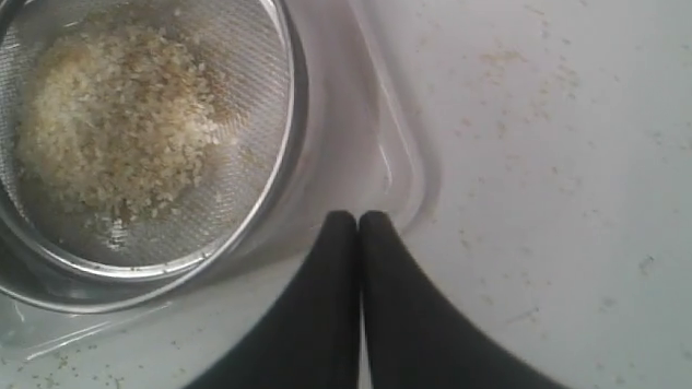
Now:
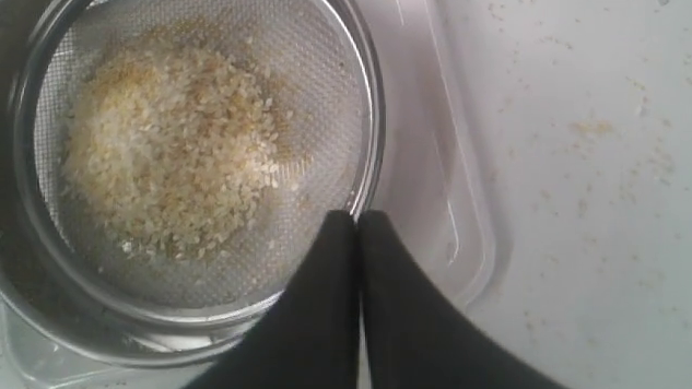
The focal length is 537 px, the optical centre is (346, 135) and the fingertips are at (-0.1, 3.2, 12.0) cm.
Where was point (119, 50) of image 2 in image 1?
[59, 37]
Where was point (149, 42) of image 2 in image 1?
[85, 25]
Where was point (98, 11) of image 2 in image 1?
[37, 5]
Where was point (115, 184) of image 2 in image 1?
[63, 155]
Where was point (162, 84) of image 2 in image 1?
[97, 59]
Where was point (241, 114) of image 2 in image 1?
[175, 79]
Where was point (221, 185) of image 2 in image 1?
[164, 147]
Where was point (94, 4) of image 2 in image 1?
[32, 0]
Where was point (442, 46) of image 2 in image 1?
out of view
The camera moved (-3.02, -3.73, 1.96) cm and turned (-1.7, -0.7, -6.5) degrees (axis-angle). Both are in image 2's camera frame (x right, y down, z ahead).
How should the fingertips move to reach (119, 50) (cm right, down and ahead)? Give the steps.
Same point in image 1: (59, 37)
Lens distortion: small
With the camera's turn undone = (59, 37) rotated by (1.7, 0.7, 6.5) degrees = (79, -10)
Parallax in y = -10 - 50 = -60 px
Pixels from centre = -10 - 135 = -145 px
Depth = (focal length * move down - pixels from centre * move ahead) / parallax = (537 * (-3.73) - (-145) * 1.96) / (-60) = (-2003.01 - (-284.2)) / (-60) = -1718.81 / (-60) = 28.6 cm
Right of the camera = (x - centre x) * depth / focal length = (119 - 346) * 28.6 / 537 = -12.1 cm
Down from the camera = (y - centre y) * depth / focal length = (50 - 135) * 28.6 / 537 = -4.5 cm
Offset = (right, down, depth) - fingertips = (-12.1, -4.5, 28.6) - (-0.1, 3.2, 12.0) = (-12.0, -7.7, 16.6) cm
Between the fingers? no
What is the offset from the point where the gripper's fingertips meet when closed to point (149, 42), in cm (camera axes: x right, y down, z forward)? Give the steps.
Same point in image 1: (85, 25)
Lens distortion: small
With the camera's turn undone = (85, 25) rotated by (1.7, 0.7, 6.5) degrees = (106, -20)
Parallax in y = -20 - 42 = -62 px
Pixels from centre = -20 - 135 = -155 px
Depth = (focal length * move down - pixels from centre * move ahead) / parallax = (537 * (-3.73) - (-155) * 1.96) / (-62) = (-2003.01 - (-303.8)) / (-62) = -1699.21 / (-62) = 27.4 cm
Right of the camera = (x - centre x) * depth / focal length = (149 - 346) * 27.4 / 537 = -10.1 cm
Down from the camera = (y - centre y) * depth / focal length = (42 - 135) * 27.4 / 537 = -4.7 cm
Offset = (right, down, depth) - fingertips = (-10.1, -4.7, 27.4) - (-0.1, 3.2, 12.0) = (-10.0, -7.9, 15.4) cm
Between the fingers? no
